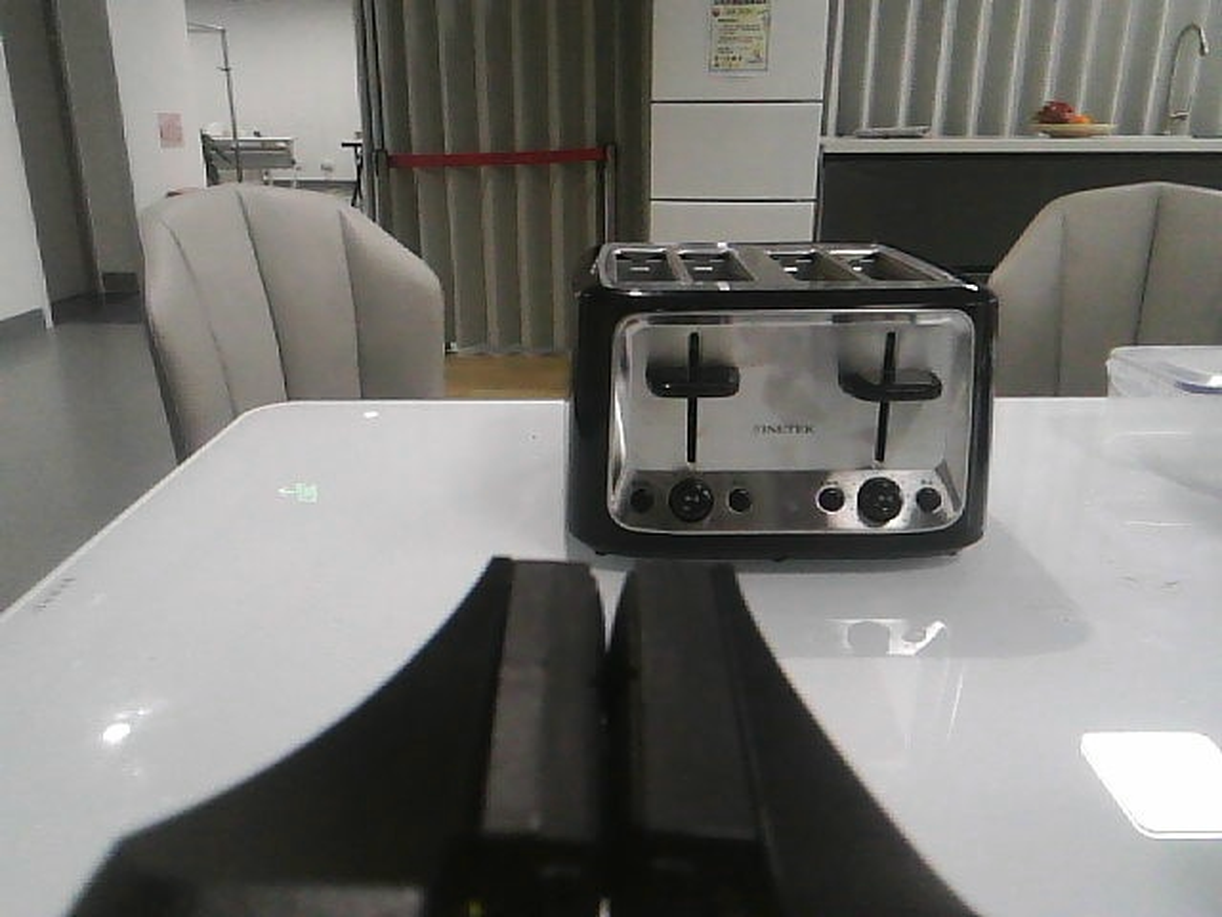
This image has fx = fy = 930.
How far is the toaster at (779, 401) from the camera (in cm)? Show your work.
Physical span ≈ 25.1 cm
Opposite edges: (571, 401), (990, 401)
Apparent span = 990 - 571 = 419 px
Depth = focal length · physical span / apparent span = 930 · 25.1 / 419 = 55.7 cm
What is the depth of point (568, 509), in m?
0.601
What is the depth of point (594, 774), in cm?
7.7
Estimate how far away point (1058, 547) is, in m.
0.622
